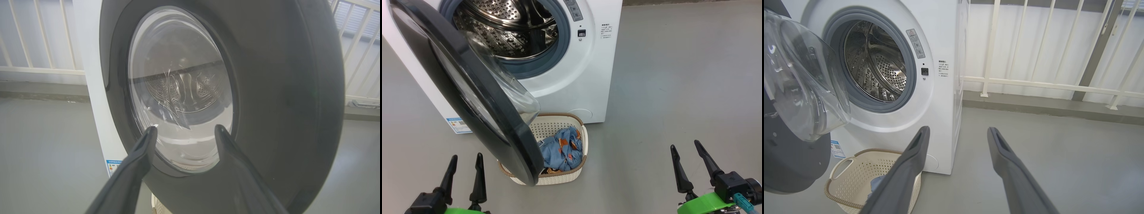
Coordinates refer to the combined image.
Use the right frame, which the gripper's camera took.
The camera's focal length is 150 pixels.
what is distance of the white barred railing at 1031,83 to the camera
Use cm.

114.9

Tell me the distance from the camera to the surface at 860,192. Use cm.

55.2

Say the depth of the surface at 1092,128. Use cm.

97.6

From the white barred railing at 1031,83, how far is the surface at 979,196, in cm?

95.5

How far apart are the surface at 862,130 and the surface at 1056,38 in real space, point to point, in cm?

131.9

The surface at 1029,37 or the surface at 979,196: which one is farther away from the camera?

surface at 1029,37

